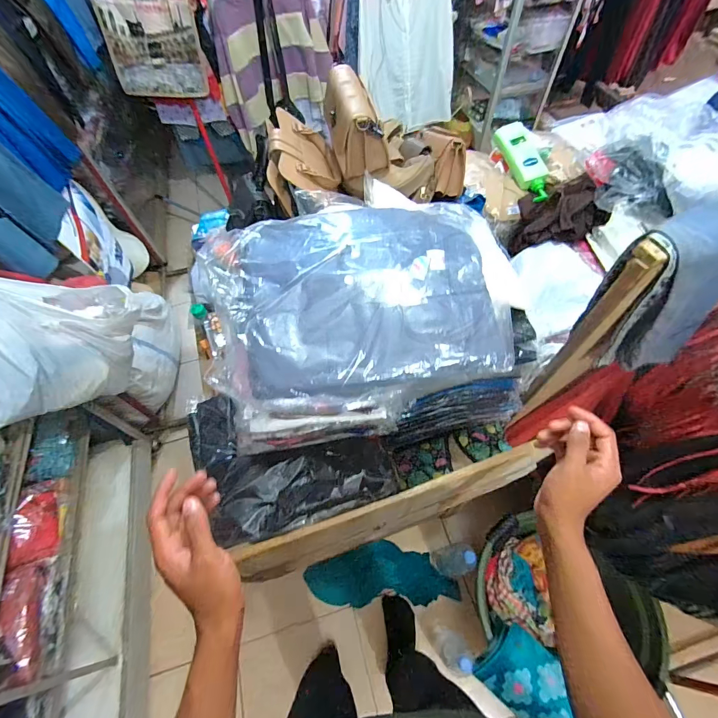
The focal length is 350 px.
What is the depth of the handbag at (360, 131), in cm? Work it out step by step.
Edges: (334, 65), (371, 175)
Physical span: about 23.7 cm
Apparent span = sqrt((371 - 334)^2 + (175 - 65)^2) = 116 px
Depth = focal length * physical span / apparent span = 350 * 23.7 / 116 = 71.5 cm
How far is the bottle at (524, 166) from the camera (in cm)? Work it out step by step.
Edges: (502, 126), (546, 198)
Physical span: about 21.5 cm
Apparent span = sqrt((546 - 502)^2 + (198 - 126)^2) = 84 px
Depth = focal length * physical span / apparent span = 350 * 21.5 / 84 = 89.6 cm
